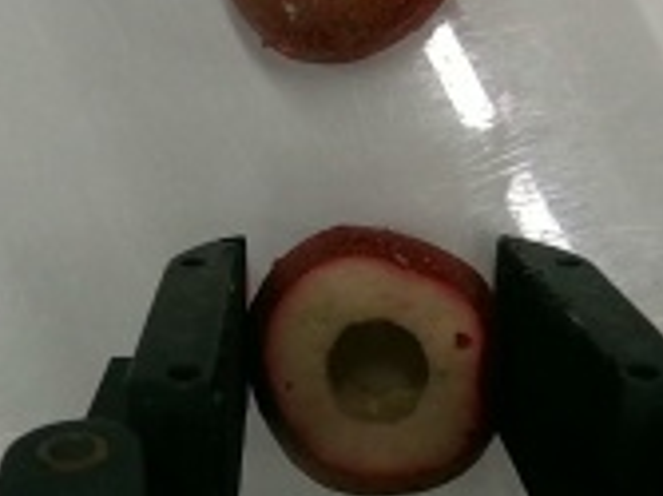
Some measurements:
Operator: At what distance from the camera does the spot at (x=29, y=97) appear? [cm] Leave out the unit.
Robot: 11.6
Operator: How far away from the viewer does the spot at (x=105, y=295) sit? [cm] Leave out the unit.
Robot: 11.6
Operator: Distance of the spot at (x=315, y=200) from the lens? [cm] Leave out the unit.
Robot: 11.3
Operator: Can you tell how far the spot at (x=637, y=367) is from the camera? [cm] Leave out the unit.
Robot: 7.0
